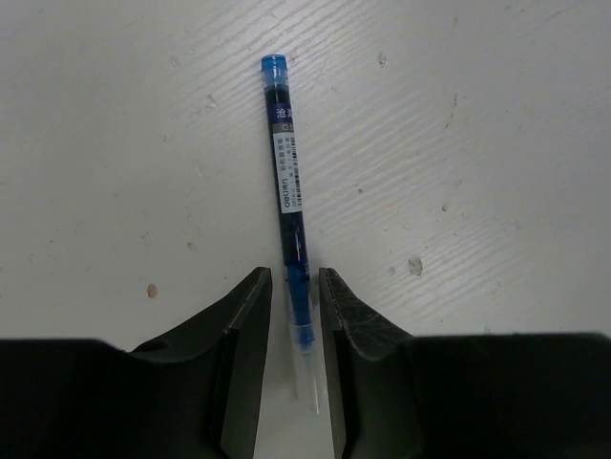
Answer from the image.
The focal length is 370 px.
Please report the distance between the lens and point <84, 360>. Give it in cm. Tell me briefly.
Looks like 3.4 centimeters.
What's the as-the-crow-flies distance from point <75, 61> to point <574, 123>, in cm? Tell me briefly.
~19.7 centimeters
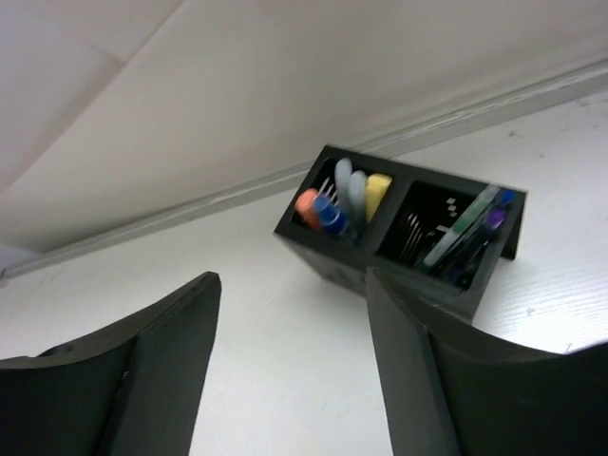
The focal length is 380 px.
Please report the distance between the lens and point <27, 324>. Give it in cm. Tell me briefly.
Looks like 64.8 centimeters.
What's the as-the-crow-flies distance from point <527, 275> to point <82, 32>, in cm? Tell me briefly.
~49.9 centimeters
